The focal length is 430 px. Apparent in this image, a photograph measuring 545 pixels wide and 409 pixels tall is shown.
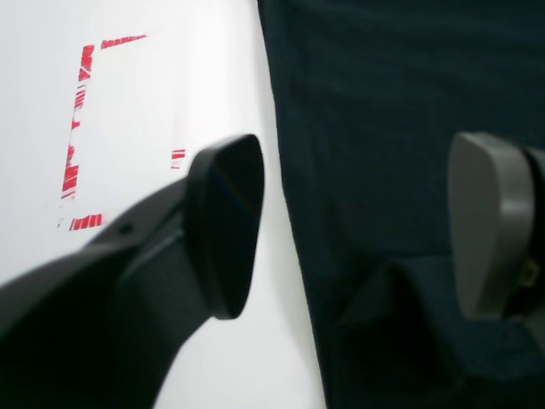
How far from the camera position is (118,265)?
0.255 feet

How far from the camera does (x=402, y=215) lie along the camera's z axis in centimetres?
22.2

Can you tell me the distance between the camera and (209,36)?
1.091 feet

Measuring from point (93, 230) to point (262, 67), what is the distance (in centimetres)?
14.9

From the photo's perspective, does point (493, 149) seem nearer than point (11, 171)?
Yes

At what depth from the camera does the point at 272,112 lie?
28.2 cm

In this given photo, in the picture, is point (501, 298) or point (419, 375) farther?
point (419, 375)

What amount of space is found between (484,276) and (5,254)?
0.311m

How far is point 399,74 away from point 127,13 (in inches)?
9.44

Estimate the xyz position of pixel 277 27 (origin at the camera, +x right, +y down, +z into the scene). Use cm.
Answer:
(0.5, -12.7, 31.1)

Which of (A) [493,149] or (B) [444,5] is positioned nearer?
(A) [493,149]

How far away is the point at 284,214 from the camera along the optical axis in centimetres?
24.9

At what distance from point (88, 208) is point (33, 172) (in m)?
0.062

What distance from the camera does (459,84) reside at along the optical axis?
24.1 cm

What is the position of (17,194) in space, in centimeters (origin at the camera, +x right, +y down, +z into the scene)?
(-16.7, -0.8, 33.3)

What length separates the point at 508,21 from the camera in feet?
0.802

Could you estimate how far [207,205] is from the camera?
0.298 ft

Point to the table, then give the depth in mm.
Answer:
(9,137), 361 mm
